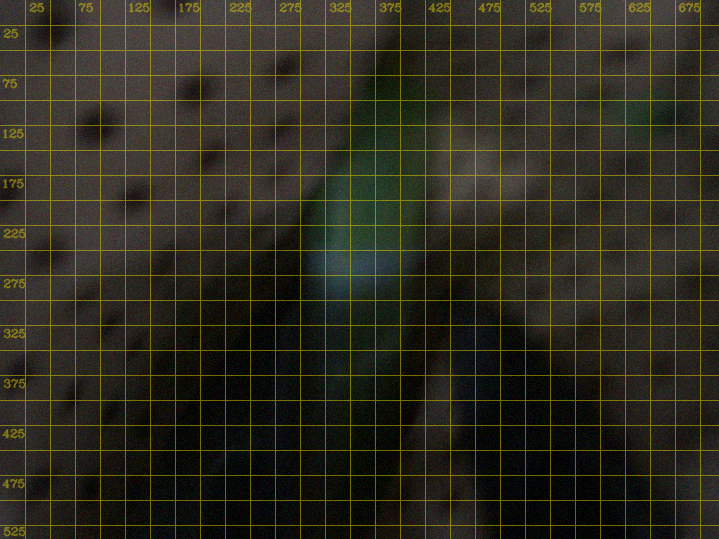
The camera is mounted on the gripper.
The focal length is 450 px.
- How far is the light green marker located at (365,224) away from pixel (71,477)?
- about 2.6 inches
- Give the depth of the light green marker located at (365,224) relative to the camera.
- about 3.6 inches
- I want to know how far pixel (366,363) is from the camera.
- about 3.6 inches
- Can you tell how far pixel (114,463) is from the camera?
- about 2.8 inches
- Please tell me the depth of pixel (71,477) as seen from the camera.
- about 2.5 inches
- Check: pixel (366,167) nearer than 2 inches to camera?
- no
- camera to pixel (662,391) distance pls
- about 3.0 inches
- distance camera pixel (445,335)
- about 3.8 inches
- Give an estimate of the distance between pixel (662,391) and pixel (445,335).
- about 1.6 inches
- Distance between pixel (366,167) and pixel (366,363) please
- about 1.5 inches
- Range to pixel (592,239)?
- about 3.5 inches
